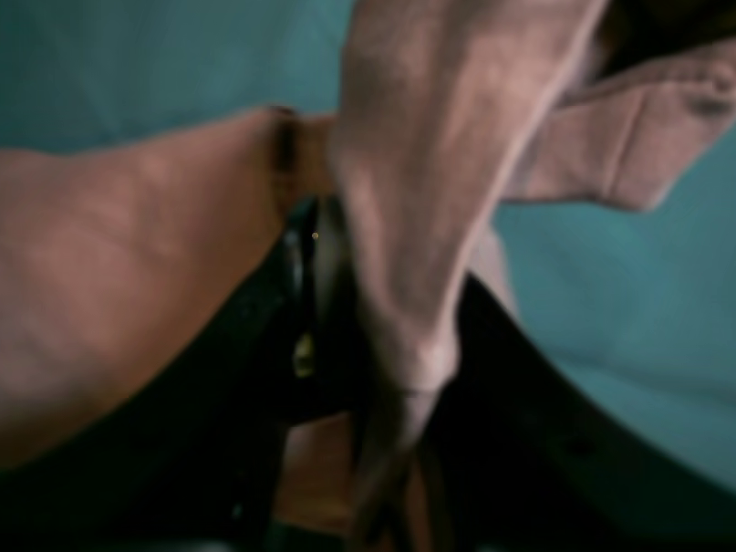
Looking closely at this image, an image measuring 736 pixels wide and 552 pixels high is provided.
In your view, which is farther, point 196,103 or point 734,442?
point 196,103

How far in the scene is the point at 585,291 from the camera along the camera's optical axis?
0.216m

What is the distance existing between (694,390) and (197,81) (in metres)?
0.275

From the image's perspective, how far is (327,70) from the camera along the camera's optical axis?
0.248 m

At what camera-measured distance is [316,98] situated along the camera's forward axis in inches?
9.73

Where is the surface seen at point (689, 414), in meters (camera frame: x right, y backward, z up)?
(0.130, -0.204, -0.056)

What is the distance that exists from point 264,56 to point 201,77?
0.037m

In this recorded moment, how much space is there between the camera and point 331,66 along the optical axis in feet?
0.813

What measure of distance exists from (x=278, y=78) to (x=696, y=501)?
0.251 m

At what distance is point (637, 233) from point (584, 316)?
42 mm

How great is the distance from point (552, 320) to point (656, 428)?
5.8 cm

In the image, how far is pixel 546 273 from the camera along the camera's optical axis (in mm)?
220

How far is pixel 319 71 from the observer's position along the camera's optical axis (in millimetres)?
249

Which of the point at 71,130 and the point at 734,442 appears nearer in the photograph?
the point at 734,442

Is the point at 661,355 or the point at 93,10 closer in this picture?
the point at 661,355

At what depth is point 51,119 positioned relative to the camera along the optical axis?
280 millimetres

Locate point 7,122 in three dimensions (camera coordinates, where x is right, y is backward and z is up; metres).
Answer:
(-0.211, -0.286, 0.090)

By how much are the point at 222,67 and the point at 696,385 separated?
26.7 cm

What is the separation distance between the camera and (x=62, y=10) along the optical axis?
28.5cm

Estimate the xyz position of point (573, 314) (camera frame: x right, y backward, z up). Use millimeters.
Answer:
(88, -216, -16)

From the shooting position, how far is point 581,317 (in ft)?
0.706
